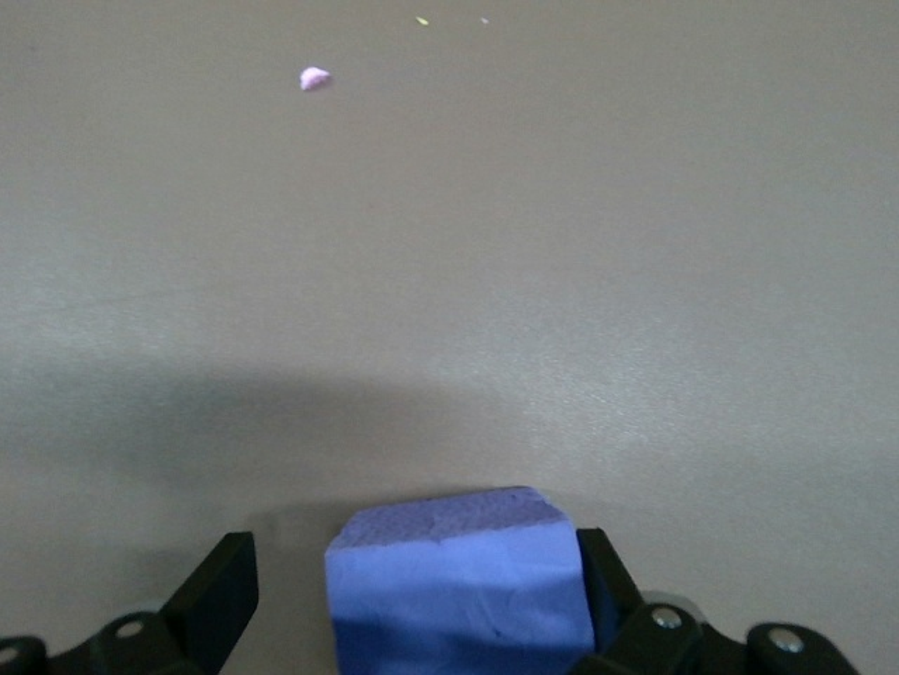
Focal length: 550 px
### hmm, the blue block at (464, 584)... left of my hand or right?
right

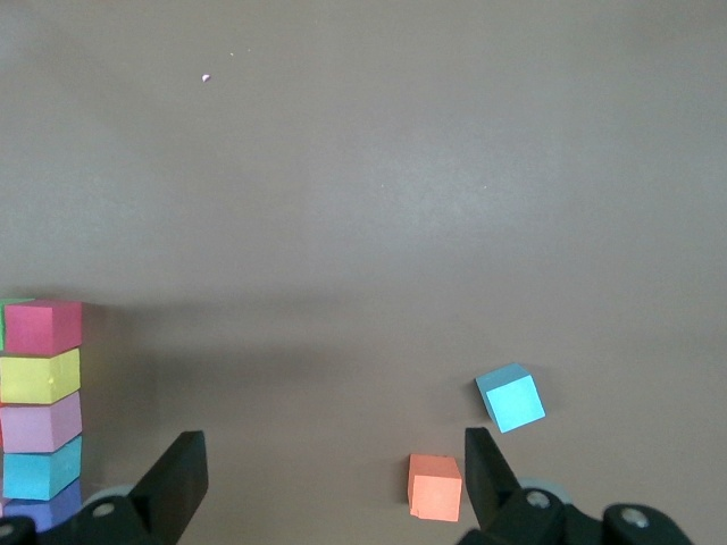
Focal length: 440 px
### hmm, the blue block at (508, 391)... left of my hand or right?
right

